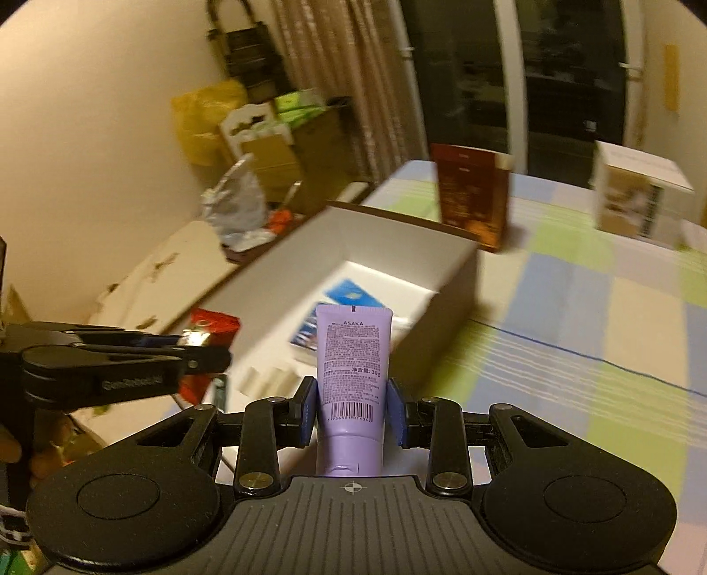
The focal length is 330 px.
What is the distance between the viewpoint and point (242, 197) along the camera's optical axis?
3.769ft

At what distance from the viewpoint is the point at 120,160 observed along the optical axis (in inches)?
44.78

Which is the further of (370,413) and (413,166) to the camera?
(413,166)

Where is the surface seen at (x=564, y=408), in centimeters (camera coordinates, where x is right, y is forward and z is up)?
(23.0, 29.4, -11.1)

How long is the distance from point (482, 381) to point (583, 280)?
24.0 centimetres

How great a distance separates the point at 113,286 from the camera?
4.297 feet

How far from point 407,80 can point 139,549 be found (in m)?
1.98

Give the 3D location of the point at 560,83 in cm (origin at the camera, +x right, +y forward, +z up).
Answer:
(108.6, 118.9, 116.6)

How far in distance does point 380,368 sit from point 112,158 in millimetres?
1626

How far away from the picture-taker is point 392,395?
12.2 cm

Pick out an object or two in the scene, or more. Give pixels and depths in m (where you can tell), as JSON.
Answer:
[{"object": "white printed carton", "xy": [636, 195]}, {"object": "checked tablecloth", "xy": [575, 319], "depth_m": 0.368}, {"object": "soft lilac plastic tube", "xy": [354, 376], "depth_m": 0.136}, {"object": "tall dark-red carton", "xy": [473, 199], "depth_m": 0.447}]

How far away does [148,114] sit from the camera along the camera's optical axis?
1149mm

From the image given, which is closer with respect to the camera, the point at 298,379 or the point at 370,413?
the point at 370,413

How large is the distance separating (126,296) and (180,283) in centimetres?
34.2

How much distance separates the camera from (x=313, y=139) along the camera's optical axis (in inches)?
47.18

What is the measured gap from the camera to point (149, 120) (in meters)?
1.16

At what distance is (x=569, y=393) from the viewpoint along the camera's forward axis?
30.4cm

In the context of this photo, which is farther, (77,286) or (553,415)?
(77,286)
